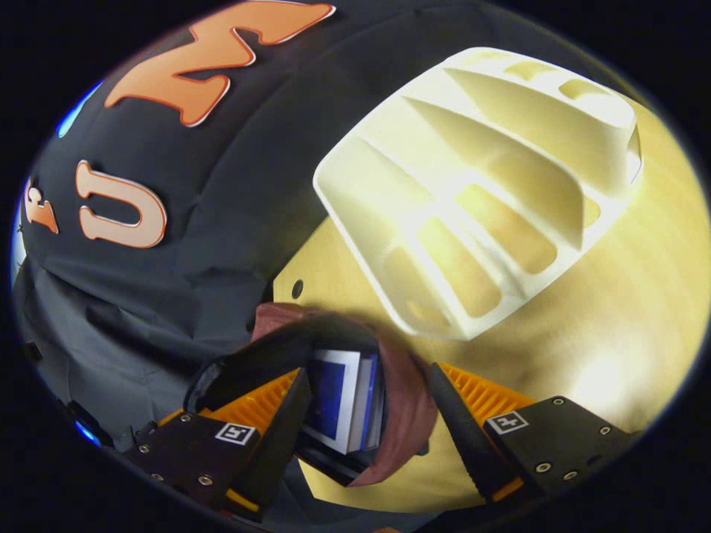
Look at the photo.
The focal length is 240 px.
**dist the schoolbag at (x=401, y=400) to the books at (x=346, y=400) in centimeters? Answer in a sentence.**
Measured point to point, the schoolbag at (x=401, y=400) and the books at (x=346, y=400) are 5.6 centimetres apart.

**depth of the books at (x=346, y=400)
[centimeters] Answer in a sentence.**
The estimated depth of the books at (x=346, y=400) from the camera is 20.9 centimetres.

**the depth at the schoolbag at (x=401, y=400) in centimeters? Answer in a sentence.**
The distance between the lens and the schoolbag at (x=401, y=400) is 19.6 centimetres.

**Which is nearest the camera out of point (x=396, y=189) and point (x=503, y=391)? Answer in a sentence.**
Point (x=396, y=189) and point (x=503, y=391) differ in depth, and the closer of them is point (x=503, y=391).

